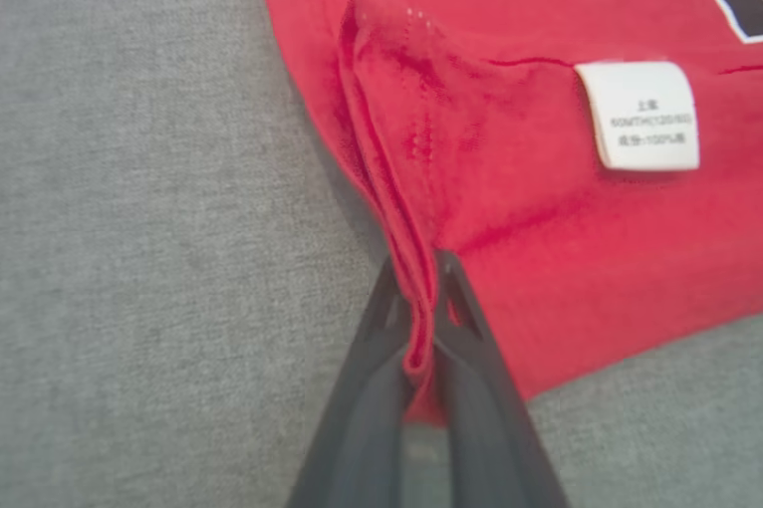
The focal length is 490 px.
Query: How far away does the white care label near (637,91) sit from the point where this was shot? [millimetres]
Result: 119 mm
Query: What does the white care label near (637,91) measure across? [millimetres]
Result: 25 mm
